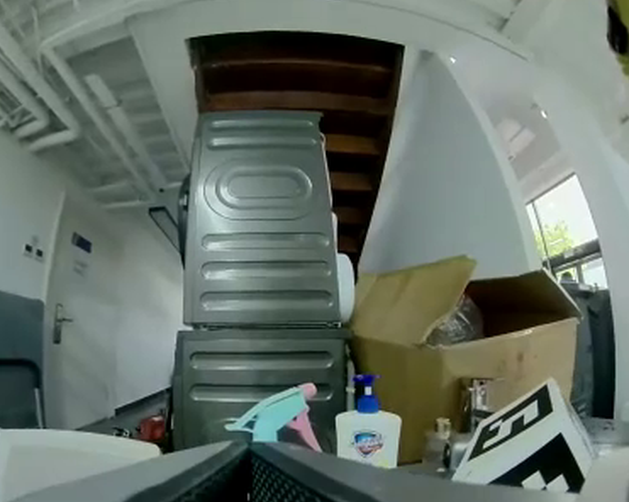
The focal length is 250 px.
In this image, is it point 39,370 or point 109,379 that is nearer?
point 39,370

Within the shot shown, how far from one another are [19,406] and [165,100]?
2.179 metres

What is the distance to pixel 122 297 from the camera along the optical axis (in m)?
2.445

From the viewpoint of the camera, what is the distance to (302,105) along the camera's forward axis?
1.618 metres

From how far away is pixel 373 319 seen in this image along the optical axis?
0.799 meters

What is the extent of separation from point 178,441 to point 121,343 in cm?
257.8

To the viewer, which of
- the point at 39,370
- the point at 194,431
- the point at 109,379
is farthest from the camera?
the point at 109,379

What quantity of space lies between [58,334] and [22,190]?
1192 mm

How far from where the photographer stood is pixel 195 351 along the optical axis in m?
0.623

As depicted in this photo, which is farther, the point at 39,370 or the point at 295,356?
the point at 39,370

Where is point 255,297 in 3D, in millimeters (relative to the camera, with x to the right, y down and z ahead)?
(-169, 132, 719)

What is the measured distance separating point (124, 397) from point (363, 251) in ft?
10.500

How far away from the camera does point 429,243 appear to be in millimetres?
1654

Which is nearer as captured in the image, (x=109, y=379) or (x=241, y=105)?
(x=241, y=105)

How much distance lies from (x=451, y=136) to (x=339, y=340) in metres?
1.331

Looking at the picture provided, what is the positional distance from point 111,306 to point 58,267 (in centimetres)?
88.7

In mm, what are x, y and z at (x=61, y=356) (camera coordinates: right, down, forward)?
(-2037, 765, 1305)

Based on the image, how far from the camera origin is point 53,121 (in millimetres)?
1176

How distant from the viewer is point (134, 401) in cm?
220.2

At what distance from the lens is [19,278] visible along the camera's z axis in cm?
102.7

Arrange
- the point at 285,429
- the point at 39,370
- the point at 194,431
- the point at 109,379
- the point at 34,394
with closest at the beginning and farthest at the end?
the point at 285,429 → the point at 194,431 → the point at 34,394 → the point at 39,370 → the point at 109,379

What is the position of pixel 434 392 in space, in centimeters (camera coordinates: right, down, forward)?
(27.7, 28.6, 49.9)

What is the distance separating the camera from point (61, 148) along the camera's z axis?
1.565 m
